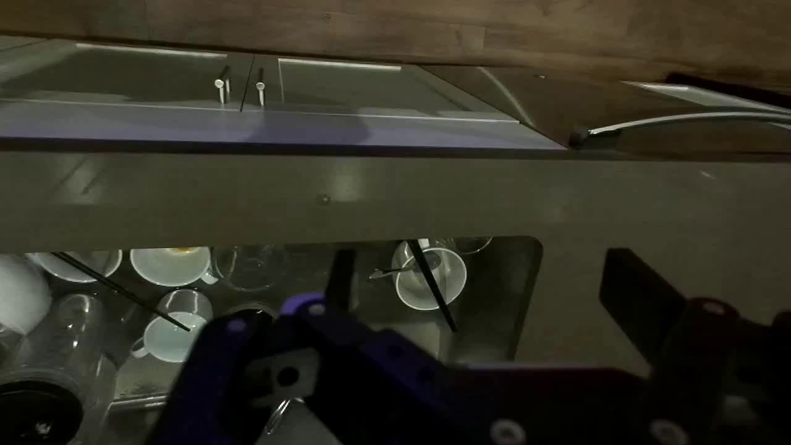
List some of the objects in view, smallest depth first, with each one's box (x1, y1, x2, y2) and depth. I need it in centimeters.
1. black round lid: [0, 381, 83, 444]; 48.1 cm
2. clear plastic container: [0, 294, 107, 443]; 48.3 cm
3. white mug: [0, 255, 52, 335]; 53.7 cm
4. white mug: [28, 250, 122, 283]; 58.1 cm
5. white mug: [130, 247, 218, 287]; 61.0 cm
6. kitchen cabinet: [0, 40, 252, 111]; 63.3 cm
7. white mug: [130, 289, 213, 363]; 64.3 cm
8. clear glass cup: [212, 245, 287, 292]; 65.1 cm
9. kitchen sink: [51, 237, 541, 445]; 67.5 cm
10. clear glass cup: [442, 237, 493, 255]; 68.9 cm
11. metal spoon: [368, 251, 441, 280]; 69.5 cm
12. white mug: [392, 239, 467, 310]; 70.4 cm
13. kitchen cabinet: [243, 56, 515, 122]; 71.1 cm

